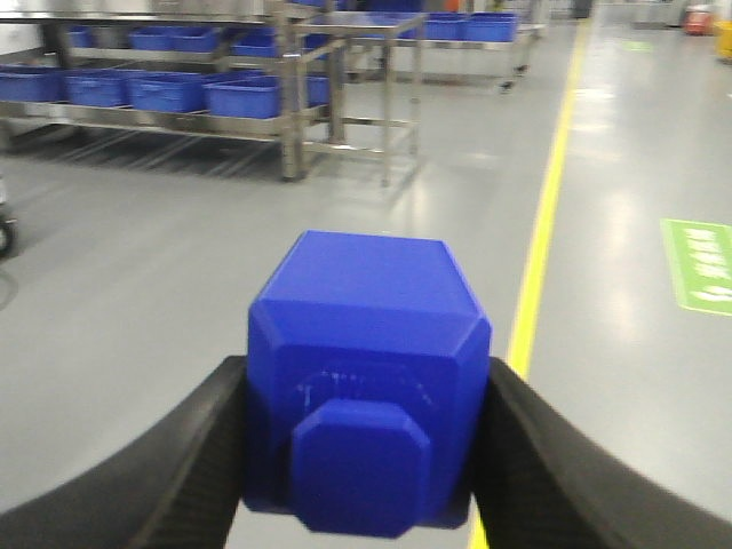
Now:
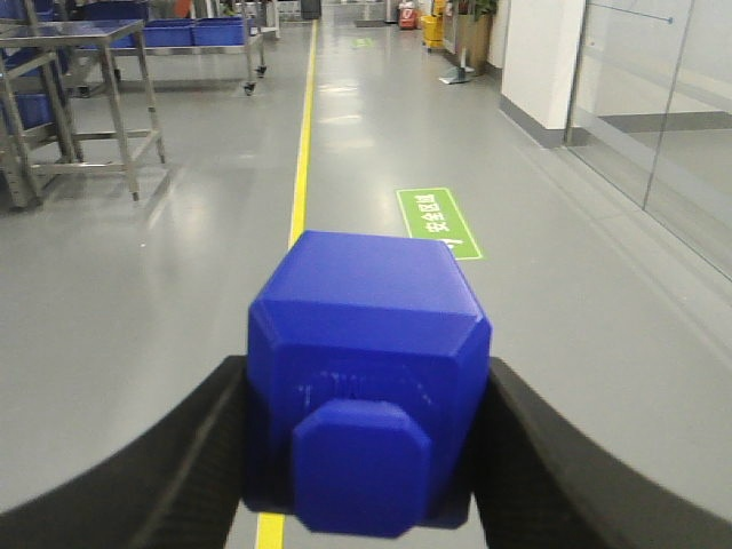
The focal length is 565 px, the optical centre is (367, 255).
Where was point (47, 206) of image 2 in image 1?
[309, 180]
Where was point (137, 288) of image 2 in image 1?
hidden
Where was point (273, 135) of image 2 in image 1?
[524, 138]
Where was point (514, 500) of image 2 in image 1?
on the gripper
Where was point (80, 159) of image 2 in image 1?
[343, 141]
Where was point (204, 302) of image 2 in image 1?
hidden
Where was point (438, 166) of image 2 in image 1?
[718, 198]
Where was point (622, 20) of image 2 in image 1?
out of view
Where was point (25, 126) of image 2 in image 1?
[306, 105]
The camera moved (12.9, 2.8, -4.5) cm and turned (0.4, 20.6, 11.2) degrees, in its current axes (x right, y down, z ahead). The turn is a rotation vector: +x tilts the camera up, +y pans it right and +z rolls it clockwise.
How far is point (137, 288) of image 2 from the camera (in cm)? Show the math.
In image 1: hidden, so can't triangulate
Depth: about 207.6 cm
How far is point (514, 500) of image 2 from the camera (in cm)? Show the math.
In image 1: it moves with the camera, so can't triangulate
Depth: about 9.1 cm
